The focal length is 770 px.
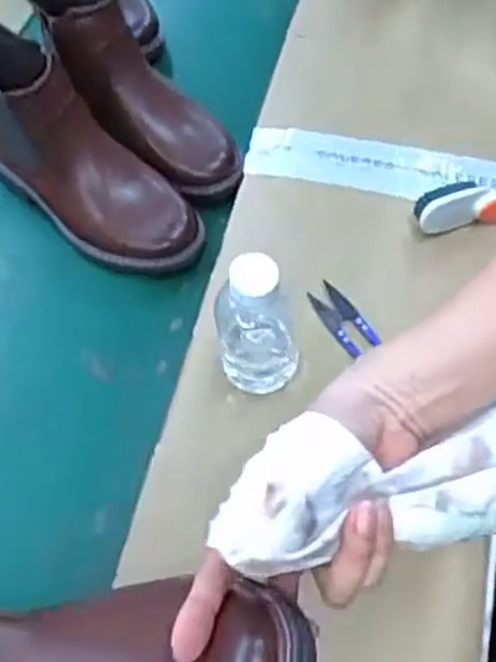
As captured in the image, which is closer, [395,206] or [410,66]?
[395,206]

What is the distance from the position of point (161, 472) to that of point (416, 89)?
1.565 ft

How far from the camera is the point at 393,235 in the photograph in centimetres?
66.0

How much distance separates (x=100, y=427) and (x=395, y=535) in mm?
317

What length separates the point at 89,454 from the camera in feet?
2.08

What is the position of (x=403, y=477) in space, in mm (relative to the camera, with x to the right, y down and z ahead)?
(78, 71, 384)

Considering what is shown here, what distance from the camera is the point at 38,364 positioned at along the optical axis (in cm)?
65.1

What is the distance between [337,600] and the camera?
374 millimetres

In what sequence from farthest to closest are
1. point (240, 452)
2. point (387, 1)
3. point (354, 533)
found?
point (387, 1) > point (240, 452) > point (354, 533)

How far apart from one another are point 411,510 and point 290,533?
6.7 centimetres

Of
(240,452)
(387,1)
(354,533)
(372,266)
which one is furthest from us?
(387,1)

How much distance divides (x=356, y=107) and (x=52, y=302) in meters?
0.38

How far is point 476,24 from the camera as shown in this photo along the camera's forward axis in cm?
76.5

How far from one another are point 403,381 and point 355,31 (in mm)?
487

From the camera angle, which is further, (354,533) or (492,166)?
(492,166)

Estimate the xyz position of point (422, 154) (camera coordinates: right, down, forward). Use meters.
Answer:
(0.158, -0.160, 0.671)

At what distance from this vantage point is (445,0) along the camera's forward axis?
0.77 m

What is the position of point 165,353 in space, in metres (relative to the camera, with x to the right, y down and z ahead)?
(-0.068, 0.017, 0.647)

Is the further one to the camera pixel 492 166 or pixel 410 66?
pixel 410 66

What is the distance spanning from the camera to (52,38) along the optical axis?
0.63 m

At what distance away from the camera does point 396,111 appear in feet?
2.68

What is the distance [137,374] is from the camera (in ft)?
2.11

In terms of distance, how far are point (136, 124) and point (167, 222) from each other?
98 mm
